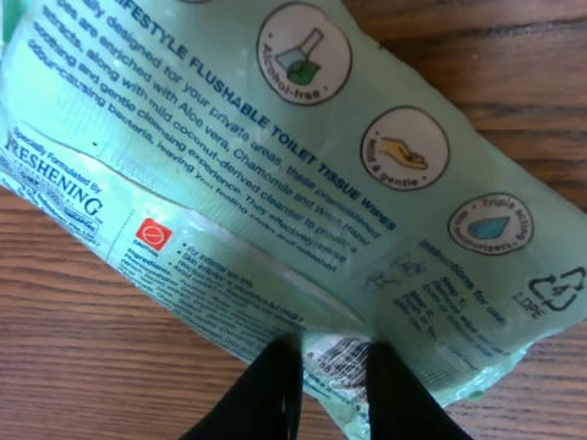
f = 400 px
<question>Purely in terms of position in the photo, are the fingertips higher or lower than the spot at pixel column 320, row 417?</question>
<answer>In the photo, the fingertips appear higher than the spot at pixel column 320, row 417.</answer>
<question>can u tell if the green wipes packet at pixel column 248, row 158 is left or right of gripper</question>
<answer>For the green wipes packet at pixel column 248, row 158, it's left.</answer>
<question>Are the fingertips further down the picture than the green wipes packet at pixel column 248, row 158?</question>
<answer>Yes.</answer>
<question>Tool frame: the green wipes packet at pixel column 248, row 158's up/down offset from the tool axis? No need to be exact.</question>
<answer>Go 52 mm up.</answer>
